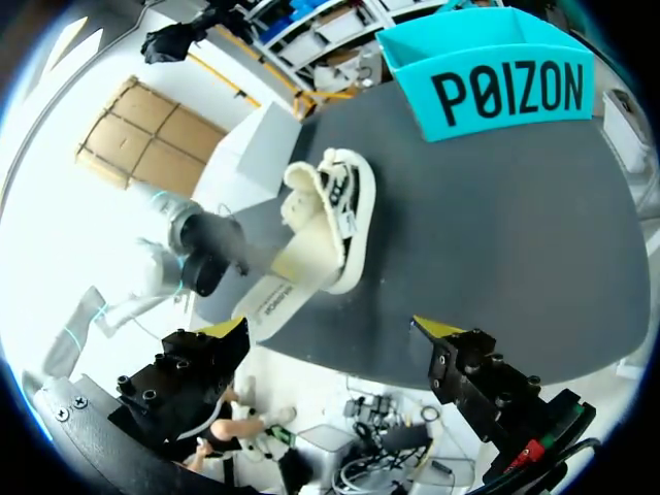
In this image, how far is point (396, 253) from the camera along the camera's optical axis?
0.303 metres

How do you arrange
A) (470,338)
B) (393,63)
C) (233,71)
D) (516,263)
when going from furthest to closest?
1. (233,71)
2. (393,63)
3. (516,263)
4. (470,338)

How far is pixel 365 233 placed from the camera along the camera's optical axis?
1.096ft

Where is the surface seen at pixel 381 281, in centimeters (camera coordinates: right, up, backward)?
(7.2, -5.1, -30.3)

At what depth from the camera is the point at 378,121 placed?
43.0cm

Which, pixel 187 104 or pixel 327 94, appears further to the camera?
pixel 327 94

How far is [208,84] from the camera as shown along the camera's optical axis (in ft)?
4.558

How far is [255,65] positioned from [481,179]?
234.2 centimetres

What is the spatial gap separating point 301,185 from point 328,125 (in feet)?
1.097

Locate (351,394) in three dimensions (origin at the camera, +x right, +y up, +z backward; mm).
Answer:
(98, -697, -845)

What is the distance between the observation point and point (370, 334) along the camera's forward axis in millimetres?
282

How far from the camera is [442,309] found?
0.774 ft

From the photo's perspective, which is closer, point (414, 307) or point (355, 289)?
point (414, 307)

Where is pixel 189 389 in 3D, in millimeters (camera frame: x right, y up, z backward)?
(-45, -46, -48)

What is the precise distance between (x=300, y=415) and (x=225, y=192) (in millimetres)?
1282

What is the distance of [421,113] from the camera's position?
0.904 feet

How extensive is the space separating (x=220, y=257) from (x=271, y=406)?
1455 millimetres

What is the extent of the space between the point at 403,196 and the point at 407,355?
9.26 inches

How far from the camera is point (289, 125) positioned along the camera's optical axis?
599 millimetres

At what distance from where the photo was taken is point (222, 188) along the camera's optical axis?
21.28 inches

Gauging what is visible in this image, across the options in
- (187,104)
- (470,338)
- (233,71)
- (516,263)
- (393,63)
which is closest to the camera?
(470,338)

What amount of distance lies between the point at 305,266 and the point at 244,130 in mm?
692

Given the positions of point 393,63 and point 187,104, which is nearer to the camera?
point 393,63
